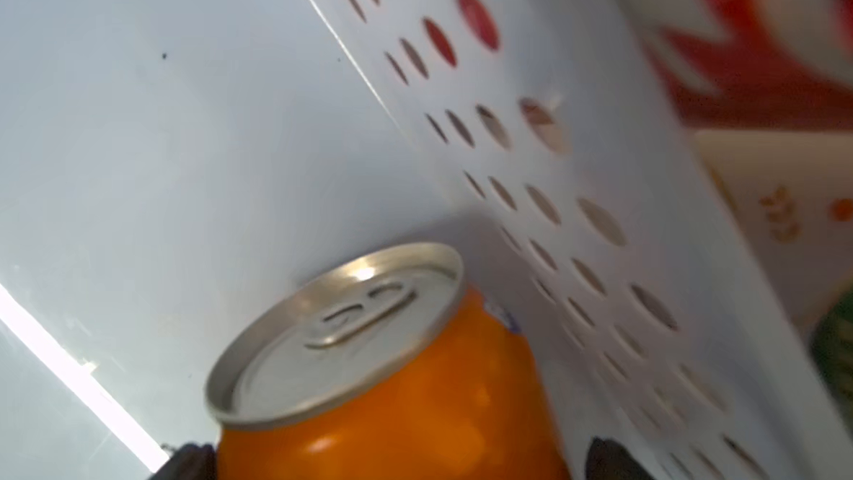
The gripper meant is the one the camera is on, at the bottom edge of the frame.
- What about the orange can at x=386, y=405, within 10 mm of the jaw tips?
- No
